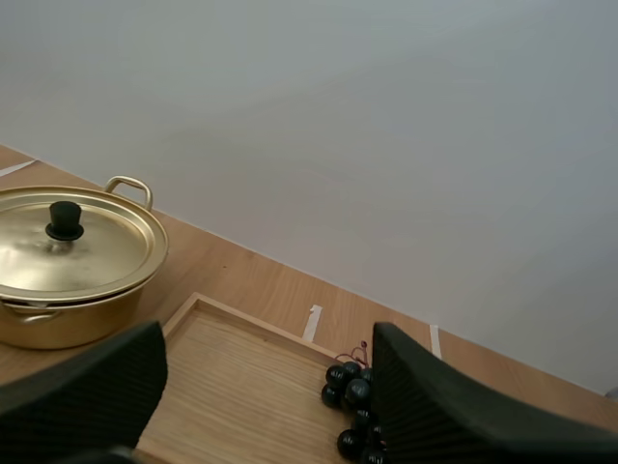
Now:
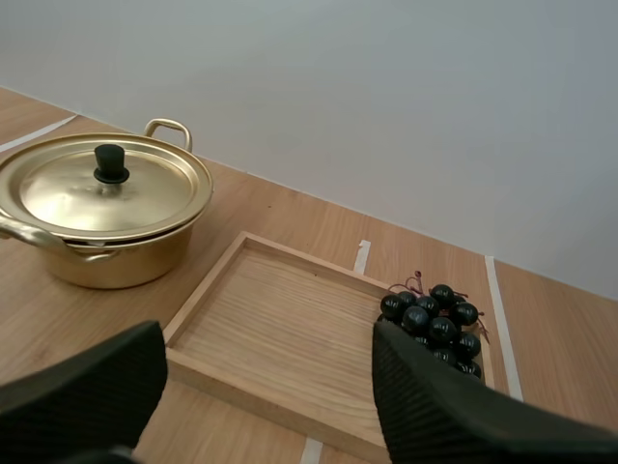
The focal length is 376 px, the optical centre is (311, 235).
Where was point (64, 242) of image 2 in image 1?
[1, 302]
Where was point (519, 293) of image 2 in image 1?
[460, 363]
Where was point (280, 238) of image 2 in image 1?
[232, 300]
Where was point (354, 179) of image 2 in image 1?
[310, 244]
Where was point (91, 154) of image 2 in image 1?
[45, 207]
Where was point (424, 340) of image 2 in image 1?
[366, 414]
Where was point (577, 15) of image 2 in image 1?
[503, 123]
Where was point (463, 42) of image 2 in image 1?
[410, 133]
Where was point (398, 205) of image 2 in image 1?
[350, 272]
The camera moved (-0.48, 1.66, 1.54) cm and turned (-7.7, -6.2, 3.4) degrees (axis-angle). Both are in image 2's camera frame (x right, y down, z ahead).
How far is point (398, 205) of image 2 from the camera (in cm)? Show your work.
Same point in image 1: (350, 272)
Lens distortion: small
Without the rotation = (350, 272) rotated by (7.7, 6.2, -3.4) degrees = (392, 218)
Parallax in y = 218 - 205 = 13 px
Pixels from centre = 218 - 235 = -17 px
Depth = (focal length * move down - pixels from centre * move ahead) / parallax = (376 * 1.66 - (-17) * 1.54) / 13 = (624.16 - (-26.18)) / 13 = 650.34 / 13 = 50.0 cm
